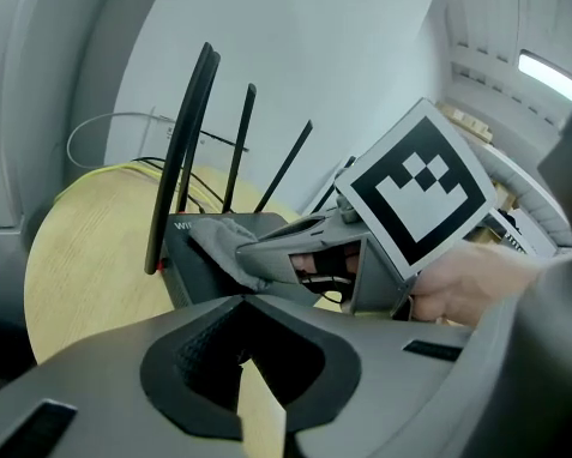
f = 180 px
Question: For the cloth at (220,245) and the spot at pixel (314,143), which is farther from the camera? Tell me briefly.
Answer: Looks like the spot at pixel (314,143).

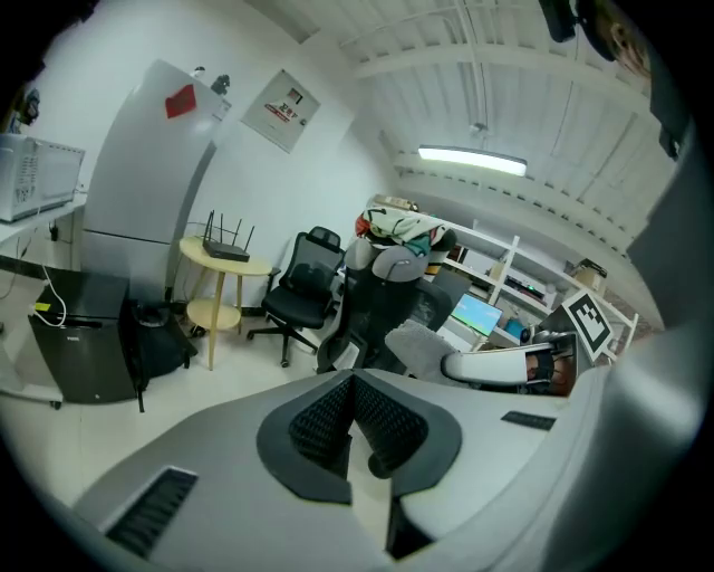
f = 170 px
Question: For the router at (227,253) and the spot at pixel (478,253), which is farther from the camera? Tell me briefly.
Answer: Looks like the spot at pixel (478,253).

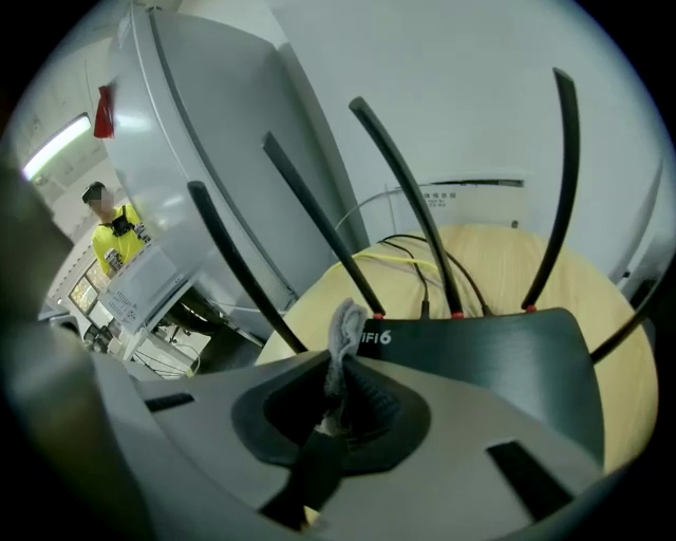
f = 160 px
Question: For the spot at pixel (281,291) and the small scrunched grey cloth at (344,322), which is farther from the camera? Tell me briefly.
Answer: Looks like the spot at pixel (281,291).

